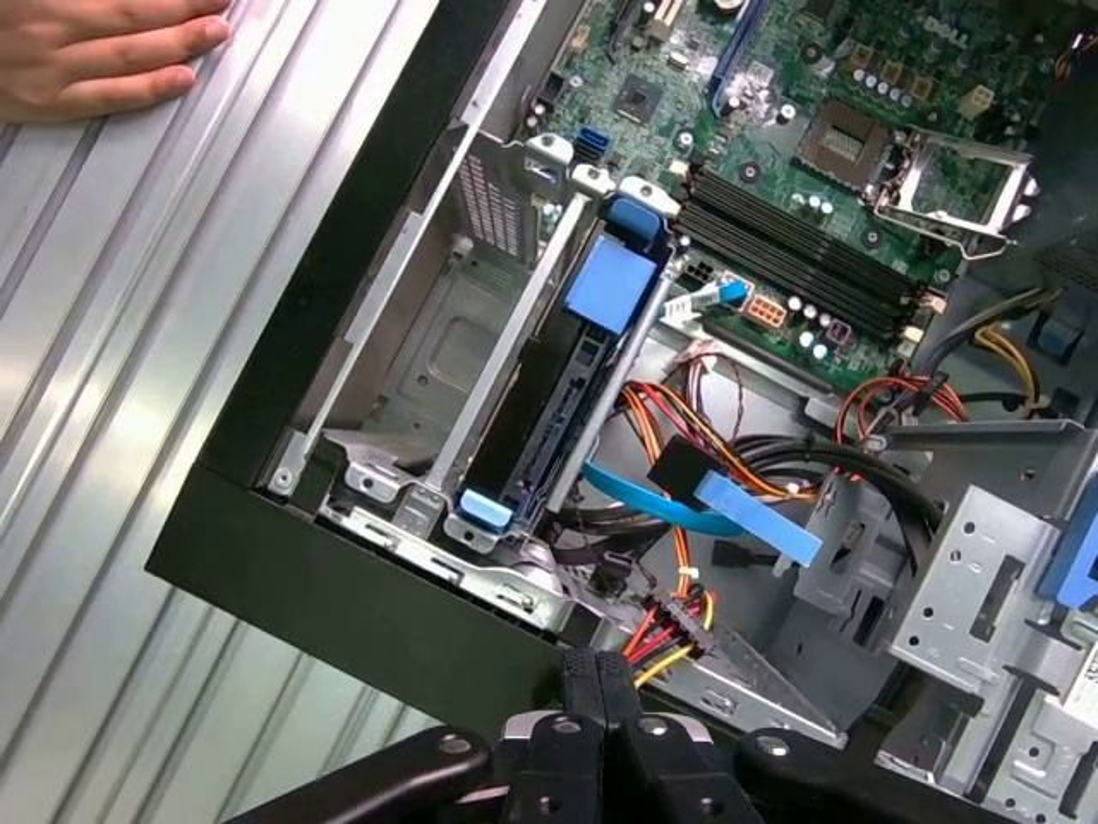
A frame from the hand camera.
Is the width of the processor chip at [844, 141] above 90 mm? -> No
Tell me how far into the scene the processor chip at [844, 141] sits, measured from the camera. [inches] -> 14.4 in
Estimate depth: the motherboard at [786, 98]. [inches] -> 14.4 in
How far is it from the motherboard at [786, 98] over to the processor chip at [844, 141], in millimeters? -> 39 mm
